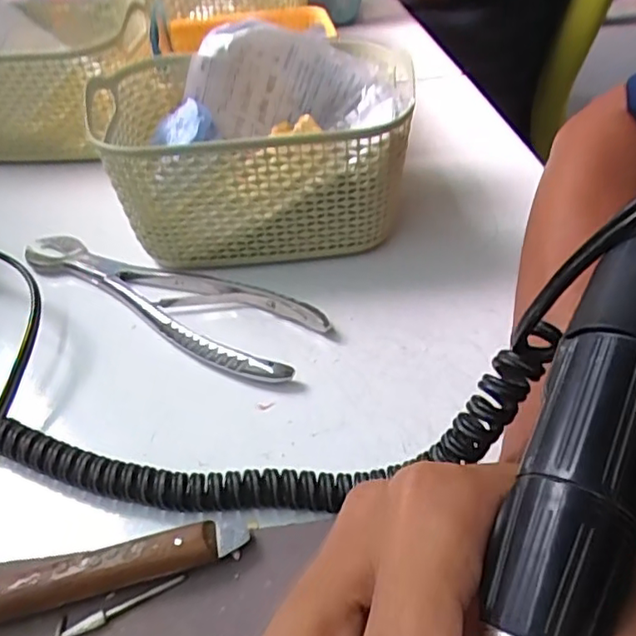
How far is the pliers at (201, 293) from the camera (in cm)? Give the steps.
Edge pixels: (42, 237), (329, 332)
Actual size parallel to the image plane ≈ 16.6 cm
Size in pixels = √((329 - 42)² + (332 - 237)²) = 302 px
Focal length ≈ 600 px
Distance from the camera = focal length · actual size / size in pixels = 600 · 16.6 / 302 = 33.0 cm
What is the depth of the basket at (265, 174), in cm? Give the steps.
Edge pixels: (86, 137), (415, 102)
Actual size parallel to the image plane ≈ 19.3 cm
Size in pixels = √((415 - 86)² + (137 - 102)²) = 331 px
Distance from the camera = focal length · actual size / size in pixels = 600 · 19.3 / 331 = 35.0 cm
